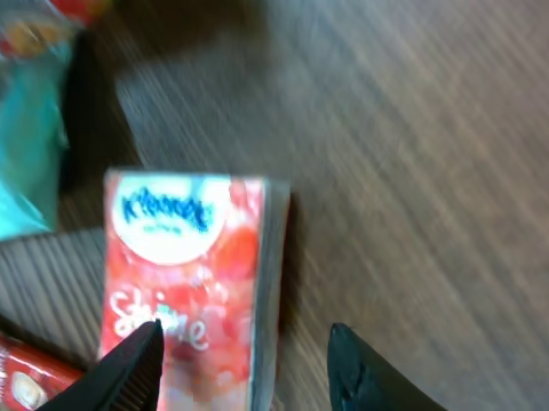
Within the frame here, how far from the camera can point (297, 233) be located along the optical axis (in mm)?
123

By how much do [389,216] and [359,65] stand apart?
0.05 metres

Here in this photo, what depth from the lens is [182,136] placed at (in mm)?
132

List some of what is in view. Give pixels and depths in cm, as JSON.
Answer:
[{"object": "Kleenex pack", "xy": [187, 263], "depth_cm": 9.8}]

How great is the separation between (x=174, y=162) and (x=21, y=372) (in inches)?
4.02

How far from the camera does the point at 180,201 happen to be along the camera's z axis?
0.324 feet

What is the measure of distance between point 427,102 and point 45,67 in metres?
0.13

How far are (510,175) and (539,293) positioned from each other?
0.03 meters

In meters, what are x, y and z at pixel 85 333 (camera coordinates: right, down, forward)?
(-0.075, 0.051, 0.141)

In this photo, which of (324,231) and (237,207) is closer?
(237,207)

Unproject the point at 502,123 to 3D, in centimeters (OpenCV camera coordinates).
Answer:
(6.5, -2.3, 11.1)

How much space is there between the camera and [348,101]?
0.393ft

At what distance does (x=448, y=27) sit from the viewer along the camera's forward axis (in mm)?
114

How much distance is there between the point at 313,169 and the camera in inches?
4.80

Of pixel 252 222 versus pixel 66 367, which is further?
pixel 66 367

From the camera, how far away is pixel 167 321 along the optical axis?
0.10 metres

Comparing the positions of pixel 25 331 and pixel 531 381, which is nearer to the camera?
pixel 531 381

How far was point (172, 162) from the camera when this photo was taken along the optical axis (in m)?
0.13
